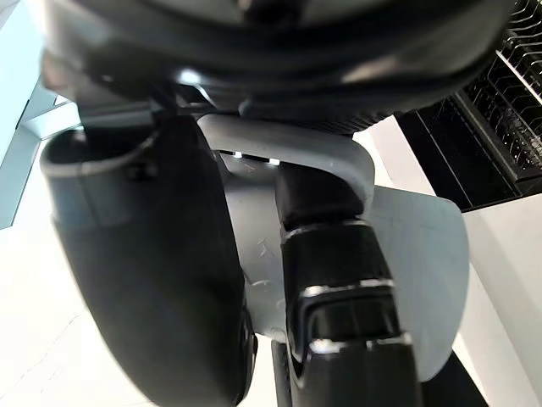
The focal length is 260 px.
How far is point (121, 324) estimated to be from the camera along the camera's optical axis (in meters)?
0.058

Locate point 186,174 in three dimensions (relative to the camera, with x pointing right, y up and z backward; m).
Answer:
(-0.019, 0.007, -0.056)

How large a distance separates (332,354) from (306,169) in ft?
0.145

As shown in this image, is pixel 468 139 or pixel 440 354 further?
pixel 468 139

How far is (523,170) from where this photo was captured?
337 millimetres

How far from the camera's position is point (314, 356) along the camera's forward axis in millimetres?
55

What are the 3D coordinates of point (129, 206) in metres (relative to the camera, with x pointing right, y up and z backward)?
(-0.029, 0.000, -0.050)

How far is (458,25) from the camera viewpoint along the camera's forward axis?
0.142 feet

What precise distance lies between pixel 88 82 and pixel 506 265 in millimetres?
367

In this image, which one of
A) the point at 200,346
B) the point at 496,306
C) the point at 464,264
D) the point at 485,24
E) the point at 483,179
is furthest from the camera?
the point at 483,179

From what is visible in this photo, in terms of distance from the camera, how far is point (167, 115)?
0.054m

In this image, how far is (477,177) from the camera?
34.1 centimetres

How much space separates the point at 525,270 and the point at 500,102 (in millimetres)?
275

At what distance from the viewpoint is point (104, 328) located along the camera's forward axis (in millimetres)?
59

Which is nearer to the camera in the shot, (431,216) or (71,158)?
(71,158)

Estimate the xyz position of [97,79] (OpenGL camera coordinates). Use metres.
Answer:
(-0.034, 0.024, -0.048)

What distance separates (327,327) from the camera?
0.055 metres

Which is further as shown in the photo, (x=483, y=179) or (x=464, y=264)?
(x=483, y=179)

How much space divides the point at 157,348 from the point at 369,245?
0.058 meters

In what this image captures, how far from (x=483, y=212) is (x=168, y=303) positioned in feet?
1.226

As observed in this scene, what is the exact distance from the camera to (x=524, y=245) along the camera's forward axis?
28.2 cm

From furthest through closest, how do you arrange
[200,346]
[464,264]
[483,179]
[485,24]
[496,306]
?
[483,179] > [496,306] > [464,264] > [200,346] > [485,24]

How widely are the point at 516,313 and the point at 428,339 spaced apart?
0.246 m
